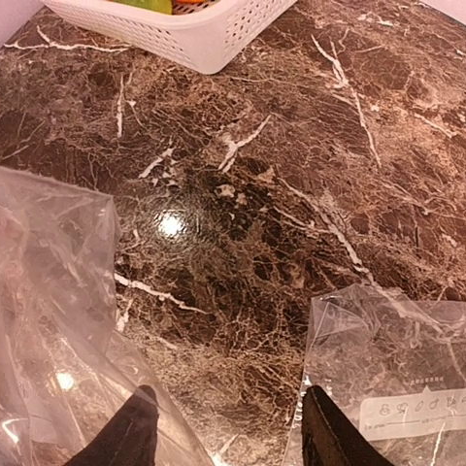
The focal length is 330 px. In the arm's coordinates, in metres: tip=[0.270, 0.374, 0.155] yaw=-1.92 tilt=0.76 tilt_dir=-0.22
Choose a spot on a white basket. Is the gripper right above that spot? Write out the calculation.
White basket: pixel (204, 36)
Spot straight below the gripper: (254, 363)
Gap right in the image ~ -0.027 m
Gap up in the image ~ 0.236 m
Image right, in the arm's axes = (cos(yaw), sin(yaw)) = (cos(-1.92), sin(-1.92)) = (-0.342, -0.940)
Image up, in the arm's axes = (-sin(yaw), cos(yaw)) = (0.940, -0.342)
Move = gap right * image right + gap up * image up = -0.027 * (-0.342, -0.940) + 0.236 * (0.940, -0.342) = (0.231, -0.055) m
New position = tip + move = (0.270, 0.374) + (0.231, -0.055) = (0.501, 0.319) m
Distance to move = sqrt(0.231**2 + (-0.055)**2) = 0.237 m
Lined up (within 0.02 m)? 0.237 >= 0.02, so no
